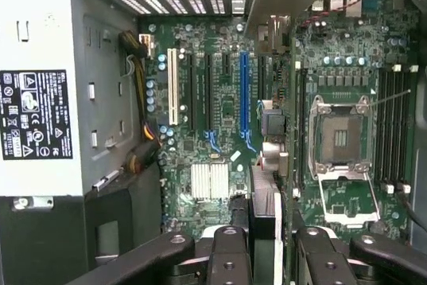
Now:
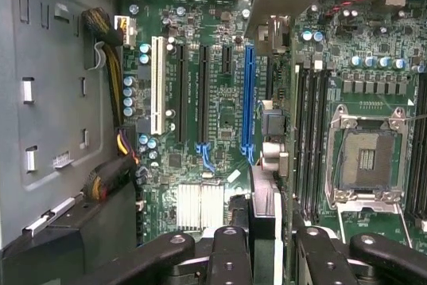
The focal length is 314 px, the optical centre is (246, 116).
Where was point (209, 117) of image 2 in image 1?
[214, 110]
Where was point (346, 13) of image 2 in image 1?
[317, 24]
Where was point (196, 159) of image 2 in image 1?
[205, 144]
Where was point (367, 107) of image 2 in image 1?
[339, 97]
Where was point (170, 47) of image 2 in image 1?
[181, 56]
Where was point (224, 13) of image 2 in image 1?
[222, 28]
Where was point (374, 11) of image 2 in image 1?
[340, 21]
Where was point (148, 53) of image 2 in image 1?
[164, 62]
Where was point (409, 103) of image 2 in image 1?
[372, 92]
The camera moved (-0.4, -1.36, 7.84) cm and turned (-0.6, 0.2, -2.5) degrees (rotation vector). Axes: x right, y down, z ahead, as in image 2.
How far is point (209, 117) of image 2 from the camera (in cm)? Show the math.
In image 1: (214, 110)
Lens distortion: small
Without the rotation = (214, 110) rotated by (0.6, -0.2, 2.5) degrees = (213, 105)
Shift in y = 105 − 117 = -12 px
Pixels from centre = 105 − 116 = -11 px
Depth = (focal length × move down − pixels from centre × move ahead) ÷ shift = (314 × (-1.36) − (-11) × 7.84) ÷ (-12) = (-427.04 − (-86.24)) ÷ (-12) = -340.8 ÷ (-12) = 28.4 cm
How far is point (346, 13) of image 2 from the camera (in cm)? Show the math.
In image 1: (317, 24)
Lens distortion: small
Without the rotation = (317, 24) rotated by (0.6, -0.2, 2.5) degrees = (320, 24)
Shift in x = 320 − 346 = -26 px
Pixels from centre = 320 − 246 = 74 px
Depth = (focal length × move right − pixels from centre × move ahead) ÷ shift = (314 × (-0.4) − 74 × 7.84) ÷ (-26) = (-125.6 − 580.16) ÷ (-26) = -705.76 ÷ (-26) = 27.1 cm
